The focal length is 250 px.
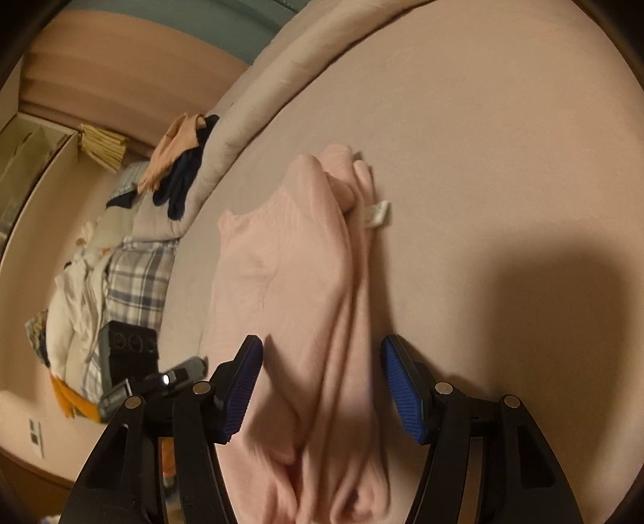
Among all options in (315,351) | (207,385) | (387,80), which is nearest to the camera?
(207,385)

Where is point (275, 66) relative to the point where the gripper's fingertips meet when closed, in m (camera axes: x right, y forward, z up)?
(-0.079, 0.168, 0.385)

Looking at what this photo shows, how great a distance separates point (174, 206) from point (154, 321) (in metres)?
0.357

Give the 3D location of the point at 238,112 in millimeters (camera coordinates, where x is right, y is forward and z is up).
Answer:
(-162, 387, 318)

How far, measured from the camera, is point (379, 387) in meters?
0.103

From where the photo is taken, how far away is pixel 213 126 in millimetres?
505

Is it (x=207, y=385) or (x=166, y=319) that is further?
(x=166, y=319)

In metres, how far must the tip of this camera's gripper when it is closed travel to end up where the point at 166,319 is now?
0.616

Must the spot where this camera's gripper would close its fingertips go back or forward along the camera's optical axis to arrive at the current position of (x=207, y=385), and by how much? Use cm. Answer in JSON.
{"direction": "back", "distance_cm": 5.5}

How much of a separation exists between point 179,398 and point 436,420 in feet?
0.268

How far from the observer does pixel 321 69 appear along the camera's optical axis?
0.881 feet

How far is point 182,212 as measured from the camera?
632mm

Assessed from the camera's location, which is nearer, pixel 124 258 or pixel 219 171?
pixel 219 171

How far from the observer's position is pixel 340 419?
3.68 inches

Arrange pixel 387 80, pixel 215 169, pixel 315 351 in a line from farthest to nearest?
pixel 215 169, pixel 387 80, pixel 315 351

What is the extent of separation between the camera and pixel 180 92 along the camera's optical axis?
32.08 inches

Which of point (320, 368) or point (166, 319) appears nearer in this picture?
point (320, 368)

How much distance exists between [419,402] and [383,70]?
0.225m

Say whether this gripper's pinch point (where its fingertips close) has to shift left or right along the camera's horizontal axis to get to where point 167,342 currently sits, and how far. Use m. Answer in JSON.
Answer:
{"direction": "left", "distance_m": 0.370}

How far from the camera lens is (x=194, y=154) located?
1.686ft

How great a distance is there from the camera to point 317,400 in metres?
0.098

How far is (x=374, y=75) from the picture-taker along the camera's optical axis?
157 mm

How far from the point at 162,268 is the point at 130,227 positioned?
39.0cm

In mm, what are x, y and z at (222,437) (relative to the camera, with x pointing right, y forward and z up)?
(-31, 61, -50)

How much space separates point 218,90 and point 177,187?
2.314ft

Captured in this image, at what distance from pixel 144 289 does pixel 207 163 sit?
45.6 cm

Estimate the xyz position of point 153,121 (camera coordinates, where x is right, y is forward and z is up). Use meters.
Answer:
(-0.903, 0.905, 0.828)
